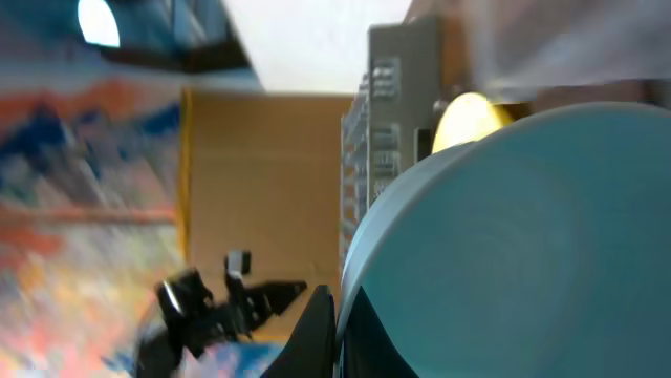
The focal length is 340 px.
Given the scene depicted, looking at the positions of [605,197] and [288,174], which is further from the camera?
[288,174]

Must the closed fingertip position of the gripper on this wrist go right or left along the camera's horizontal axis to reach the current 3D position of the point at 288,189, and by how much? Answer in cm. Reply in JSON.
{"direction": "left", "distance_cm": 14.6}

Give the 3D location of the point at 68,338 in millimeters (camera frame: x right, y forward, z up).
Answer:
(-892, 1140, -511)

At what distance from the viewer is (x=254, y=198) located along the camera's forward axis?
1147mm

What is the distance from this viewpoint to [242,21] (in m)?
0.72

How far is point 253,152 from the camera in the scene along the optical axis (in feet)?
3.77

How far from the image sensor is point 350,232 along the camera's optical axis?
0.94 metres

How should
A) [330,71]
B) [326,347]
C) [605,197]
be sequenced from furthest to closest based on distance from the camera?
[330,71] → [605,197] → [326,347]

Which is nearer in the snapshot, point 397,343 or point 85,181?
point 397,343

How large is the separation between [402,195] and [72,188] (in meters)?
1.38

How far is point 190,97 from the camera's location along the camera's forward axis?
3.761 feet

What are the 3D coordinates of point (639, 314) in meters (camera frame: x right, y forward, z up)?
(0.108, 0.119, -0.045)

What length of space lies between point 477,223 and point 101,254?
52.87 inches

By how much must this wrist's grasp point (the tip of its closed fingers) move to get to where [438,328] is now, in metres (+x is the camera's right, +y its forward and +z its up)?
(0.041, 0.035, -0.019)

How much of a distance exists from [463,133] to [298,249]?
0.87m

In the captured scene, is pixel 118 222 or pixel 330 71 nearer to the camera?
pixel 330 71

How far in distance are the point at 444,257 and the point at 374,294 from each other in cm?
2.9

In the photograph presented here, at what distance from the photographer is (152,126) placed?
3.759 ft

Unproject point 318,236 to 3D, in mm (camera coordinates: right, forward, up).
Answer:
(-47, 1145, -165)

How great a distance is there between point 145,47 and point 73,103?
30.6 centimetres

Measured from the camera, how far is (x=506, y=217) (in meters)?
0.12

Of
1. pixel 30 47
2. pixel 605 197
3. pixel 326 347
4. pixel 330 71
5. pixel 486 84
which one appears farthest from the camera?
pixel 30 47

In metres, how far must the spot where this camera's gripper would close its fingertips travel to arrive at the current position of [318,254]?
1.07

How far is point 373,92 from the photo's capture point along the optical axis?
18.76 inches

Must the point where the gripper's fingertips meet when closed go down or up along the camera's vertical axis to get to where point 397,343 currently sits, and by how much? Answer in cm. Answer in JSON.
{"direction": "down", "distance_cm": 2.3}

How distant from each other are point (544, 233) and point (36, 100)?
1511 millimetres

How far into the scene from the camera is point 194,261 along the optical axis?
1142 mm
